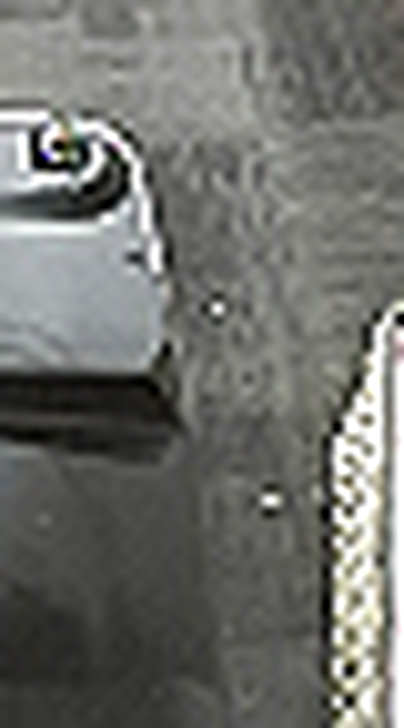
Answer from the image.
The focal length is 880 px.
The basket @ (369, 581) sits 60.3cm from the camera.
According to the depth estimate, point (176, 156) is 105.5cm from the camera.
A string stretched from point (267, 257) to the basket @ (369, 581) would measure 44.7cm.
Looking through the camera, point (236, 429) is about 82.9cm away.
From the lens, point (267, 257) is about 96.7cm away.
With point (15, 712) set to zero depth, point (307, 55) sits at 79.5cm.
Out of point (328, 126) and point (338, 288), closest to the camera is point (338, 288).
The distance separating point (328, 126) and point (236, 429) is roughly 44.1cm.
